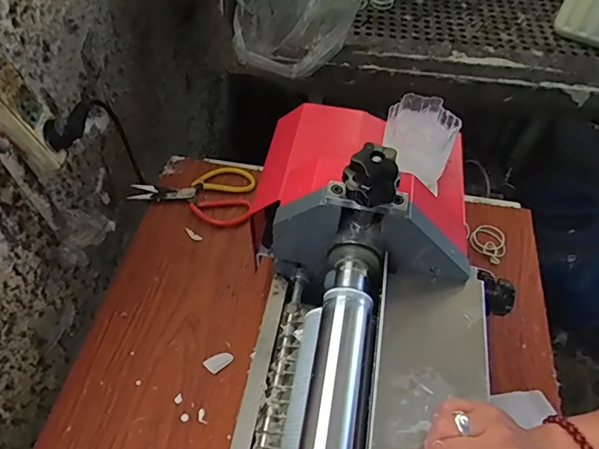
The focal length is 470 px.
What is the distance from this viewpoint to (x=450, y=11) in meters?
0.975

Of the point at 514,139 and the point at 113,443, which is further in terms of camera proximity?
the point at 514,139

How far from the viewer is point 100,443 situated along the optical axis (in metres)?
0.535

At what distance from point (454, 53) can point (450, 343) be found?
635 millimetres

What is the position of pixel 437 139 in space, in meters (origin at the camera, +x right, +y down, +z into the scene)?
(0.141, -0.087, 0.478)

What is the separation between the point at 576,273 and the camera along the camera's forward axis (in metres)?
1.149

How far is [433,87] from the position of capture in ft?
2.812

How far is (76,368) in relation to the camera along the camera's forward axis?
1.939 feet

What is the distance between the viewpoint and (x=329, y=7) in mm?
831

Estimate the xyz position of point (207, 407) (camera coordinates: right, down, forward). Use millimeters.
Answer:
(-111, 222, 566)

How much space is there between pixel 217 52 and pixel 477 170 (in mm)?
779

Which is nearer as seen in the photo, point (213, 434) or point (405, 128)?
point (405, 128)

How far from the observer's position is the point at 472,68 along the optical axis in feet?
2.797

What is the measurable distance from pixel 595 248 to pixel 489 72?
591 mm

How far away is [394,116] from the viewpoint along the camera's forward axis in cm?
51.0

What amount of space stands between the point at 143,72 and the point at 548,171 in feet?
3.549

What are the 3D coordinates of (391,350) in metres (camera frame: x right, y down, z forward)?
(0.081, 0.111, 0.412)

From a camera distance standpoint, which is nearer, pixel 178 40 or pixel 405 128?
pixel 405 128

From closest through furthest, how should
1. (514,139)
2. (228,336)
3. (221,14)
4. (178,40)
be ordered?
(228,336) < (221,14) < (178,40) < (514,139)

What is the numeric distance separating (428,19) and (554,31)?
26.7cm

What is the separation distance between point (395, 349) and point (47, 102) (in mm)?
546

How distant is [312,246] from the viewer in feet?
1.533

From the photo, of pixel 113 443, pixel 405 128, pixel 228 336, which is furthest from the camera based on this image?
pixel 228 336
